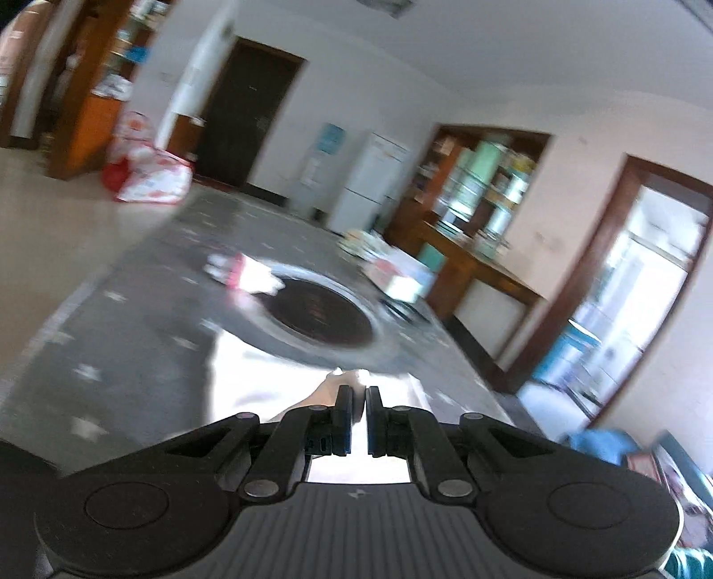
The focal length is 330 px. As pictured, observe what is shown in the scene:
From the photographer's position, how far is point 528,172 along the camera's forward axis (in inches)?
101.31

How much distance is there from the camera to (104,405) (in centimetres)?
21.8

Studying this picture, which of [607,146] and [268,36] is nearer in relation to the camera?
[607,146]

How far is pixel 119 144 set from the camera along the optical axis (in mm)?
2472

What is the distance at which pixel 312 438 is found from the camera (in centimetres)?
9.4

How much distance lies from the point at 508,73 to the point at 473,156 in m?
1.293

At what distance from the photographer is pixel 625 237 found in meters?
2.845

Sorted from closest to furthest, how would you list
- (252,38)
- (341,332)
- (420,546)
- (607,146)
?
(420,546)
(341,332)
(607,146)
(252,38)

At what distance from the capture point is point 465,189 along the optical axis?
4.094 m

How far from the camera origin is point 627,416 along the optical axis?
130.4cm

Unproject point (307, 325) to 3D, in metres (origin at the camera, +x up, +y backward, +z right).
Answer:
(-0.020, -0.521, -0.082)

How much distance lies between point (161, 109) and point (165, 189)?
118.1cm

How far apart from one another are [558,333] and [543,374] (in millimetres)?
801

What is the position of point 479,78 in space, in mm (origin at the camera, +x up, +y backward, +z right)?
(2914, -3151, 1497)

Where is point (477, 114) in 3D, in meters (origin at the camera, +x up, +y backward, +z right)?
(2.509, -3.445, 1.506)

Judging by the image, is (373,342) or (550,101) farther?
(550,101)

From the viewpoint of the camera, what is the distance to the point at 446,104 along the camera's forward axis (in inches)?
158.17

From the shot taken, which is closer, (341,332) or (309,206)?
(341,332)

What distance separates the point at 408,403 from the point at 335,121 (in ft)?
14.446

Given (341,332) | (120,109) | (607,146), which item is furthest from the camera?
(120,109)

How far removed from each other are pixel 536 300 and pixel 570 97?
6.676 ft

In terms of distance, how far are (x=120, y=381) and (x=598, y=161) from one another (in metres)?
2.858

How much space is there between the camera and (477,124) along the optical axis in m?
3.399
